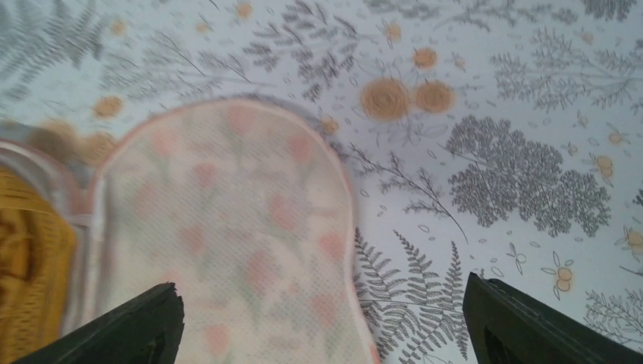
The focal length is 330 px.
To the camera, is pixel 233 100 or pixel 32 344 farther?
pixel 233 100

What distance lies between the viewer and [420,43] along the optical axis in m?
0.285

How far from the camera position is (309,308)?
229 millimetres

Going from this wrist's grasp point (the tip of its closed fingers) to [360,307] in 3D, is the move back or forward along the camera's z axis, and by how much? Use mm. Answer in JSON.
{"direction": "forward", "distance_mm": 131}

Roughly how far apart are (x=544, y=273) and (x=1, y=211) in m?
0.375

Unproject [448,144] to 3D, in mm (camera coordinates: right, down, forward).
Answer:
(100, -32, 259)

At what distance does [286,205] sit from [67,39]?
25.5cm

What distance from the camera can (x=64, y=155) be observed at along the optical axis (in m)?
0.263

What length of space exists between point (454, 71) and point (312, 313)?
0.227m

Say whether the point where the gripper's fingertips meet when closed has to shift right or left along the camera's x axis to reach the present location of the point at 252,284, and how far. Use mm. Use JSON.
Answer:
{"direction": "left", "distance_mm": 53}

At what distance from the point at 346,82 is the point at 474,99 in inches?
4.21

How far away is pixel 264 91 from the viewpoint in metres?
0.275

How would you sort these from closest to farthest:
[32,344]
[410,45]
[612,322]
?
[32,344], [612,322], [410,45]

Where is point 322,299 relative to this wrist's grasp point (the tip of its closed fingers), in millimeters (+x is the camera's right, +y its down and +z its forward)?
(-2, 47, 135)

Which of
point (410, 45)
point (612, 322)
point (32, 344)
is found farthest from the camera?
point (410, 45)

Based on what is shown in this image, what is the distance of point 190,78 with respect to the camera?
0.917 feet

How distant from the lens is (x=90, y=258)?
22.7cm

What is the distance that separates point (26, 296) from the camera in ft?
0.668

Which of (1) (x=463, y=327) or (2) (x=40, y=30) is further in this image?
(2) (x=40, y=30)

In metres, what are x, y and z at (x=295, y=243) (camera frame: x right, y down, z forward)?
(-0.020, 0.043, 0.241)

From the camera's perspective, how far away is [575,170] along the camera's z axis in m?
0.252

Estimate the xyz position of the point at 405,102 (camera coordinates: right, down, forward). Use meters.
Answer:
(0.068, -0.068, 0.270)

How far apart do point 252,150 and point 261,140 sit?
1.1cm

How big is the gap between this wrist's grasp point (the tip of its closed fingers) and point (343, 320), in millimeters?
144

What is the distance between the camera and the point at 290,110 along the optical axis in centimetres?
27.0

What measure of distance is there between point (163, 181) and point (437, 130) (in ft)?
0.731

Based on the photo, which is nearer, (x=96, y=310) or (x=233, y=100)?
(x=96, y=310)
